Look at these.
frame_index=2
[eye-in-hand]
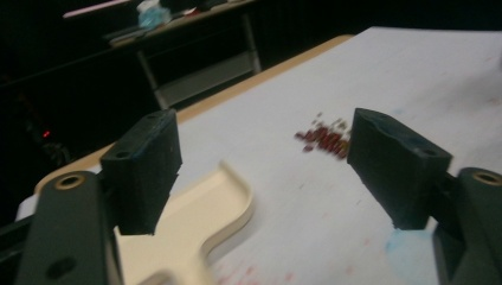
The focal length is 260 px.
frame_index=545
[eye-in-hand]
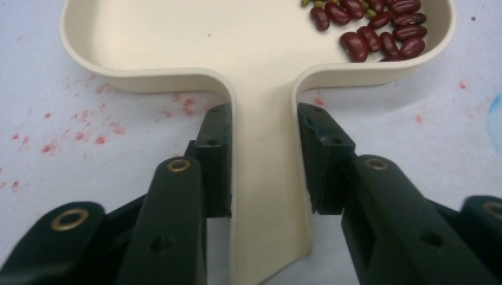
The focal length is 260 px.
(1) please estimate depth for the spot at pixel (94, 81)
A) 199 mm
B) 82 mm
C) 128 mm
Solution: C)
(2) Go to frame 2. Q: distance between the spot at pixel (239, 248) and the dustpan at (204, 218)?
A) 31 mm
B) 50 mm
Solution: B)
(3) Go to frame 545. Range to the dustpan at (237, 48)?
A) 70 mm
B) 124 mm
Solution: B)
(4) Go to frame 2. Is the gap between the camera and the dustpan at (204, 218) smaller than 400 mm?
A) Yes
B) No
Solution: A)
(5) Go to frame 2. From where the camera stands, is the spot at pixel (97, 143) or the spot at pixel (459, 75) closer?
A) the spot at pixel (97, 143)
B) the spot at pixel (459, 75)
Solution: B)
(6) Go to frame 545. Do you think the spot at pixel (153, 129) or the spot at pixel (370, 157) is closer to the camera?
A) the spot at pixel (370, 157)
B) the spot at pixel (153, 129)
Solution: A)
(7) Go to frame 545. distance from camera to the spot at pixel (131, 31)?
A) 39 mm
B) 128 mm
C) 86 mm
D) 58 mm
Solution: B)
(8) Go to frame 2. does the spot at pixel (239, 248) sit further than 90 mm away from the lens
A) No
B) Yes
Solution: B)
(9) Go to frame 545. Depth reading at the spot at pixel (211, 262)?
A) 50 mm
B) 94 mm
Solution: B)
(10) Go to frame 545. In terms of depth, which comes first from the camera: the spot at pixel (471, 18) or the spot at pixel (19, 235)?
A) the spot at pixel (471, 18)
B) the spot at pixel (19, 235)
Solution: B)
